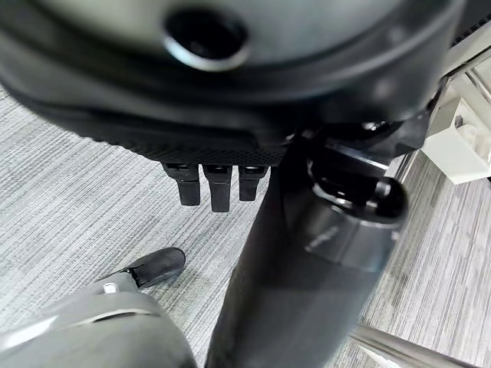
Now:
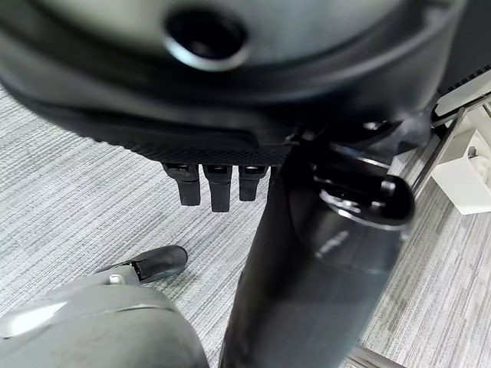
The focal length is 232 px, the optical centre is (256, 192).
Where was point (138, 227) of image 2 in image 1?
[131, 233]
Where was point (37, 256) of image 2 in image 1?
[32, 273]
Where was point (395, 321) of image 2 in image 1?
[398, 296]
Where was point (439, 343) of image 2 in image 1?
[443, 313]
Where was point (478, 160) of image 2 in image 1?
[465, 129]
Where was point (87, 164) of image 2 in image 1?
[70, 175]
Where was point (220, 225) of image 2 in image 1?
[217, 223]
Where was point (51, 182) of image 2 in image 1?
[37, 198]
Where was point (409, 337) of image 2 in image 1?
[413, 310]
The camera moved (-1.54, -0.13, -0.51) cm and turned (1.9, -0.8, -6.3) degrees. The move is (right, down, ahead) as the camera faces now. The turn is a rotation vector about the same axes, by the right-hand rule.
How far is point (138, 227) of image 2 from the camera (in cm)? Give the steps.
Same point in image 1: (131, 233)
Lens distortion: small
Without the rotation = (131, 233) rotated by (-1.9, 0.8, 6.3) degrees = (130, 227)
Shift in x = 130 - 138 = -8 px, too small to triangulate
Estimated depth ≈ 59.1 cm
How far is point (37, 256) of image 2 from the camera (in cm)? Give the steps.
Same point in image 1: (32, 273)
Lens distortion: small
Without the rotation = (32, 273) rotated by (-1.9, 0.8, 6.3) degrees = (28, 256)
Shift in x = 28 - 37 = -9 px, too small to triangulate
Estimated depth ≈ 51.8 cm
